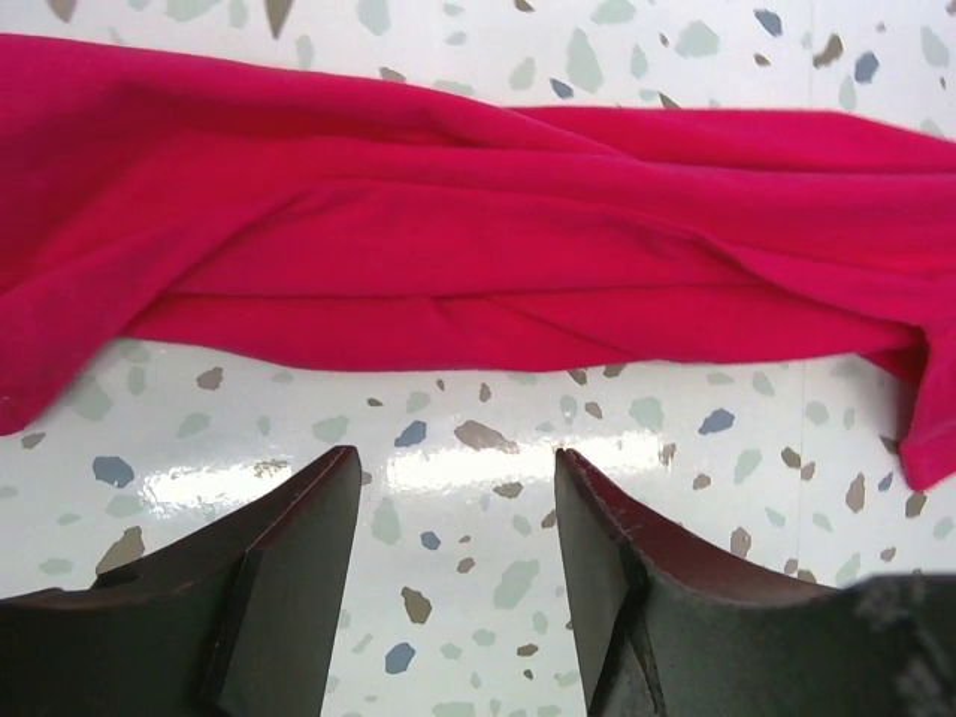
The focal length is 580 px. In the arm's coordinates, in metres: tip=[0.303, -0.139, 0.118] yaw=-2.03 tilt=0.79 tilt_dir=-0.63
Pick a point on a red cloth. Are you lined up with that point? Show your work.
Red cloth: pixel (448, 239)
Going straight down, the gripper lands at: (422, 402)
Error right in the picture ~ 0.009 m
Error up in the picture ~ 0.068 m
Picture right, in the arm's axes = (cos(yaw), sin(yaw)) = (cos(-2.03), sin(-2.03)) = (-0.443, -0.896)
Picture up, in the arm's axes = (-sin(yaw), cos(yaw)) = (0.896, -0.443)
Move = error right * picture right + error up * picture up = 0.009 * (-0.443, -0.896) + 0.068 * (0.896, -0.443) = (0.057, -0.038) m
New position = tip + move = (0.303, -0.139) + (0.057, -0.038) = (0.360, -0.177) m
Length of the move = sqrt(0.057**2 + (-0.038)**2) = 0.069 m
Lined up (within 0.02 m)? 0.069 >= 0.02, so no
